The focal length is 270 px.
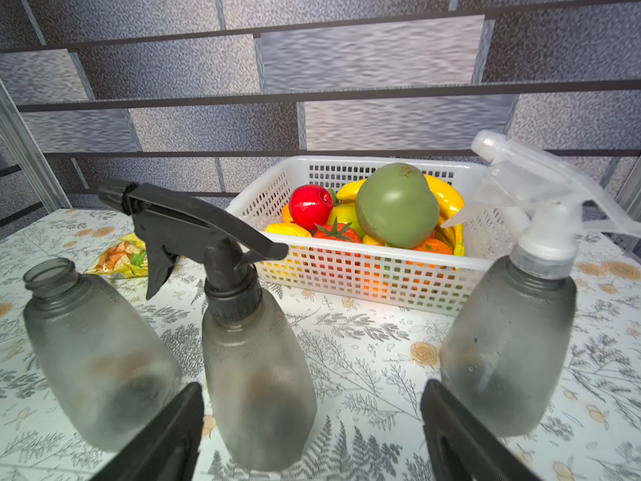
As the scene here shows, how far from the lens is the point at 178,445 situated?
7.9cm

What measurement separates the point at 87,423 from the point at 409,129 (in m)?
0.550

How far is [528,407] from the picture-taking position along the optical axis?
206mm

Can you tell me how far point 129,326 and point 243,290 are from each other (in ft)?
0.416

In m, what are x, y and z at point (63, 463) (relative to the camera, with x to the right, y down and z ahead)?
(-0.218, 0.175, 0.217)

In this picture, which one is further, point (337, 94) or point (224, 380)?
point (337, 94)

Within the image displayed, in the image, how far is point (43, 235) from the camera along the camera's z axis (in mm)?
523

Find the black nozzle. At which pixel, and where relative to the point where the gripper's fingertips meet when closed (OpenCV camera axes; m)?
(189, 225), offset (-0.060, -0.058, 0.032)

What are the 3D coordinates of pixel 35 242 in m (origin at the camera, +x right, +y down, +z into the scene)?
(-0.562, 0.003, 0.506)

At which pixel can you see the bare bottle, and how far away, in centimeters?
(97, 353), 18.4 centimeters

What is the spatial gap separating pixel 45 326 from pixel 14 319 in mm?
302

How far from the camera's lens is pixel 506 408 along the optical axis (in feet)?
0.684

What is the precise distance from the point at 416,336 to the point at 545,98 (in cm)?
42.1

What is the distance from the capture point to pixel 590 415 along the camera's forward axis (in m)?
0.242

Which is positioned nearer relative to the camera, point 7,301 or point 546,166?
point 546,166

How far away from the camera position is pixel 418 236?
31.7 cm

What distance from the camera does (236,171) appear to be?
22.36 inches

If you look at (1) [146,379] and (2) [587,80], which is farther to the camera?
(2) [587,80]

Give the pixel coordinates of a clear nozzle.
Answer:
[545, 199]

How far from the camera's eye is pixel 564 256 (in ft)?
0.545
